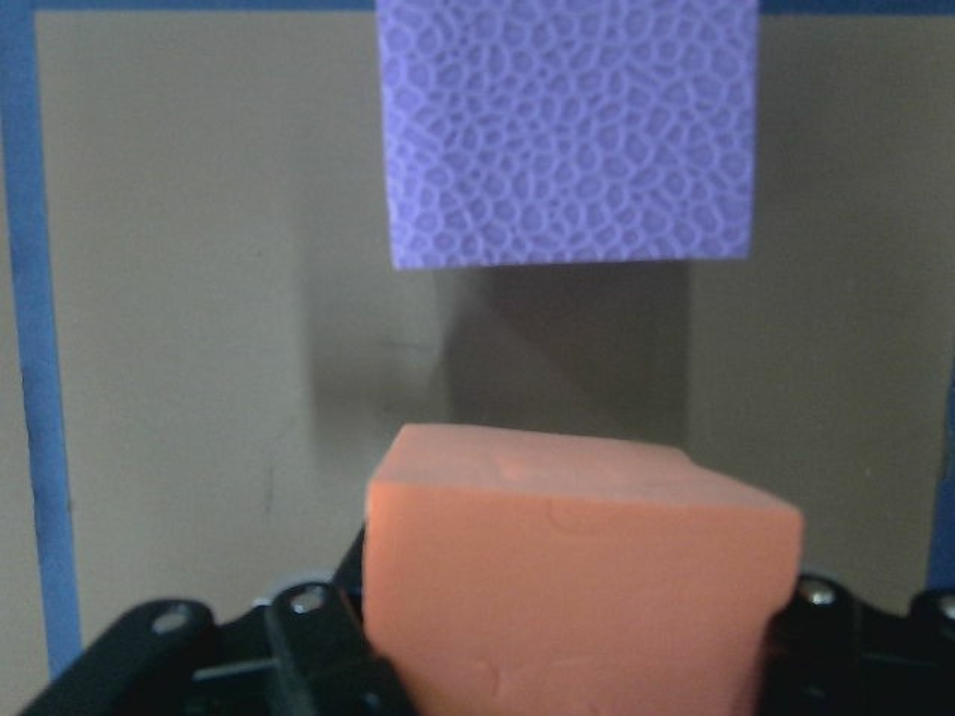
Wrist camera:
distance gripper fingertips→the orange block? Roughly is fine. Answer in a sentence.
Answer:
It's 6 centimetres.
